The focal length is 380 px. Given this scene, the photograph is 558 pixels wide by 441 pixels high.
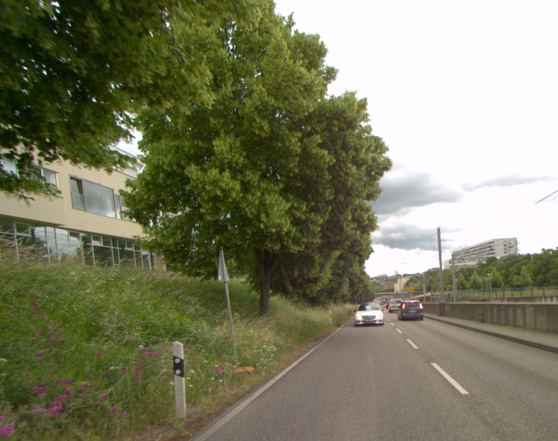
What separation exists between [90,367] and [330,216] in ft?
35.2

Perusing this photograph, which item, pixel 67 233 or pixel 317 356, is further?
pixel 67 233

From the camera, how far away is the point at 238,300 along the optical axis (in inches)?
772

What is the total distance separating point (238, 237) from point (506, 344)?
9.97 metres

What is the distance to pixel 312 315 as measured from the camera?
23432mm

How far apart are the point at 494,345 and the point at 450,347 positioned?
1.53 metres

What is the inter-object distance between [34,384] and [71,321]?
3.30 metres

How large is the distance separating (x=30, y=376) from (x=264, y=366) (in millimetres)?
4606

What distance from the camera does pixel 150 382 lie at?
5.90 metres

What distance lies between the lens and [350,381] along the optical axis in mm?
7271

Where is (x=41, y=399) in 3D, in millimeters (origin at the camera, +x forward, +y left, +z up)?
(4600, 2586, -2014)

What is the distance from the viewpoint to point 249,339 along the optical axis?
33.7ft

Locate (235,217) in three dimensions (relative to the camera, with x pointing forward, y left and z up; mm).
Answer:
(13377, 1269, 31)

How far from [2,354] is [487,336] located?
47.8 ft

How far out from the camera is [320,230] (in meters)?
14.3

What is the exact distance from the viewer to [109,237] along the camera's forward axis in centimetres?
3013

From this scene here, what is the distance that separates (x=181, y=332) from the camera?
9462 mm

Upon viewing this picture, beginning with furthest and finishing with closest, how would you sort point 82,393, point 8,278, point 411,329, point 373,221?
1. point 411,329
2. point 373,221
3. point 8,278
4. point 82,393

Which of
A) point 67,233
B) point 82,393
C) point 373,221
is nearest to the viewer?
point 82,393

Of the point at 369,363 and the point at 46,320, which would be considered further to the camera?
the point at 369,363

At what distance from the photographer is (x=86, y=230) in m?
27.6

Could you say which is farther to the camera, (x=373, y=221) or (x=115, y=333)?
(x=373, y=221)

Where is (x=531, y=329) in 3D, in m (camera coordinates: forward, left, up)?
(12.23, -9.65, -3.93)
